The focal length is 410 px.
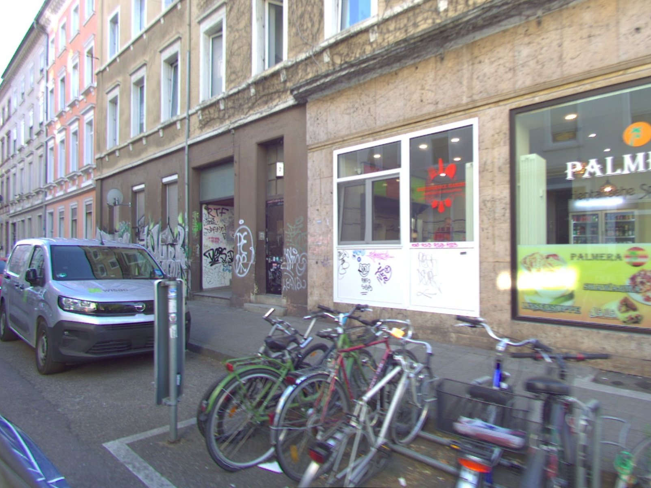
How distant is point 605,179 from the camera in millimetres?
8441

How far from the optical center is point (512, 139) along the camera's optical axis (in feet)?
17.4

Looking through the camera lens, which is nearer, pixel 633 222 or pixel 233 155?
pixel 633 222

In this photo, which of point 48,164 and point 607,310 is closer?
point 607,310

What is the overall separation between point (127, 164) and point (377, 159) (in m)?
11.0

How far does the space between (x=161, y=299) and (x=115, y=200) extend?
10.7m

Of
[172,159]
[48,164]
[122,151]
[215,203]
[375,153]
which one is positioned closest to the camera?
[375,153]

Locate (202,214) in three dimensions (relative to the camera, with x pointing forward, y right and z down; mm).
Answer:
(11913, -3537, -841)

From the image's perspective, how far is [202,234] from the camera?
1195cm

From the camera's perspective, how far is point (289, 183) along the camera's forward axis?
865 centimetres

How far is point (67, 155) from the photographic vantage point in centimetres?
2101

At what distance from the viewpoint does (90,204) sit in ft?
60.2

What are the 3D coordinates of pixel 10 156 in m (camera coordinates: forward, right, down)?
(31.01, -23.14, -6.23)

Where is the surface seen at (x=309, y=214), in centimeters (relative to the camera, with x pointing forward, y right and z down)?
(810, -33, -57)

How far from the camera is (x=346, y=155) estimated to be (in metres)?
7.76

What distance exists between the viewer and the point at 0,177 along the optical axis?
35.5 m

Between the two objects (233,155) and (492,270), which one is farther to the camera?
(233,155)

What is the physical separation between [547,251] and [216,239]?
9.43 metres

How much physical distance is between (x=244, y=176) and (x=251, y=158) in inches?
18.8

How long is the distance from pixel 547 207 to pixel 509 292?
4.27 ft

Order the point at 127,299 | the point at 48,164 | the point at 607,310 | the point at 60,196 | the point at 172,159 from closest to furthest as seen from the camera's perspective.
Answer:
1. the point at 607,310
2. the point at 127,299
3. the point at 172,159
4. the point at 60,196
5. the point at 48,164

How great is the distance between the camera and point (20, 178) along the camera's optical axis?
29312 mm

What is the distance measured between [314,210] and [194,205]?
5.19 m
